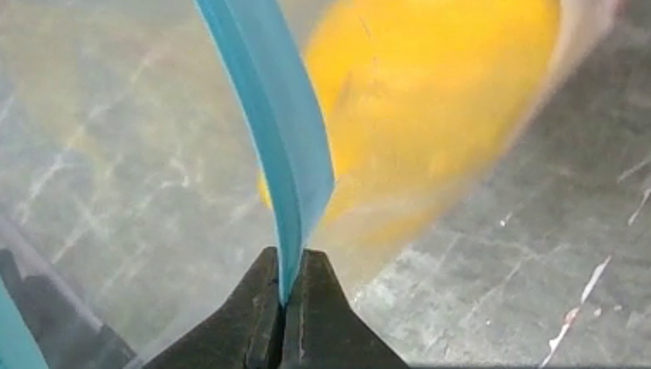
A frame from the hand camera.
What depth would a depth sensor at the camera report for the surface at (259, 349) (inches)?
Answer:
3.6 inches
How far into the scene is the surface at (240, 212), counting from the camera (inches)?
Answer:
17.8 inches
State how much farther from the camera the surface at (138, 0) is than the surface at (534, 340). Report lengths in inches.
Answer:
6.6 inches
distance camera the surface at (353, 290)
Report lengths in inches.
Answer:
15.3 inches
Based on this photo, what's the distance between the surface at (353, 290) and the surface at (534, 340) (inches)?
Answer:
3.7 inches
